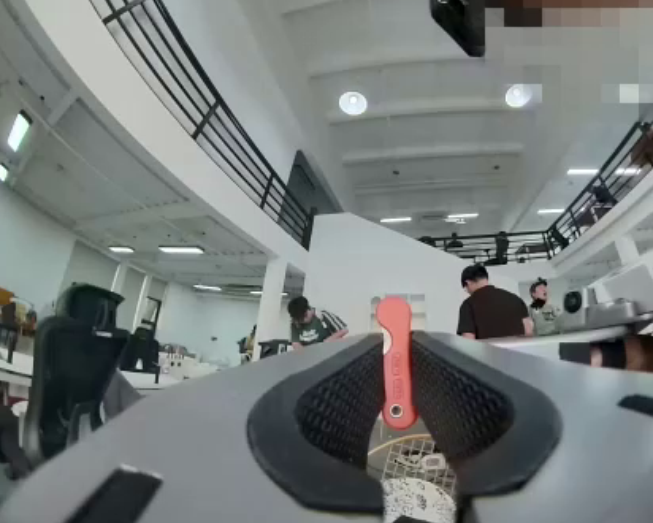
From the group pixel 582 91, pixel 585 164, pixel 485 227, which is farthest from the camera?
pixel 485 227

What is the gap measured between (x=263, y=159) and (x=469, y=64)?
13.294ft

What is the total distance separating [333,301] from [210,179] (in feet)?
8.13

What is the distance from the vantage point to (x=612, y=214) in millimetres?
2162

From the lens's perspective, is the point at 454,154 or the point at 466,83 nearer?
the point at 466,83

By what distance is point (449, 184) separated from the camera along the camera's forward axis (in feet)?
19.36

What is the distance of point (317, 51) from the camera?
3451mm

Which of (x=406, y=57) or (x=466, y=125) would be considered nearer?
(x=406, y=57)

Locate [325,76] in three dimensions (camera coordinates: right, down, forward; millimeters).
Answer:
(-213, -3533, 3924)

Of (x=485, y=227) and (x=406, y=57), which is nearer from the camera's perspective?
(x=406, y=57)

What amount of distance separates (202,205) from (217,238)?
139.2 cm

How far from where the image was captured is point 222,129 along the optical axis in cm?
275.8

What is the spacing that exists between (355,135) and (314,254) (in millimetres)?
2998

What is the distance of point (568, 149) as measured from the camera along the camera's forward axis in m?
3.63

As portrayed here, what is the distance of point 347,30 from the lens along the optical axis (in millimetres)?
2996

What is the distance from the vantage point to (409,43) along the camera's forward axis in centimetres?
293.7

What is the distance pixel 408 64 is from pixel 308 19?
196.0 cm

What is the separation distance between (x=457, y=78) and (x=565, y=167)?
4.31m

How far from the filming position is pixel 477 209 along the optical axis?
6614 mm

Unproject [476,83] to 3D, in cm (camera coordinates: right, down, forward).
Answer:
(271.3, -345.3, 321.0)

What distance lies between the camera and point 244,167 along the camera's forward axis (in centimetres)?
311.2

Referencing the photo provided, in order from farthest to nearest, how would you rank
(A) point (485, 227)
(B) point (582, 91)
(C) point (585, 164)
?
(A) point (485, 227) > (C) point (585, 164) > (B) point (582, 91)

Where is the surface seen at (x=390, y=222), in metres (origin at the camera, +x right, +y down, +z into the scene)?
(2.134, -1.303, 7.842)
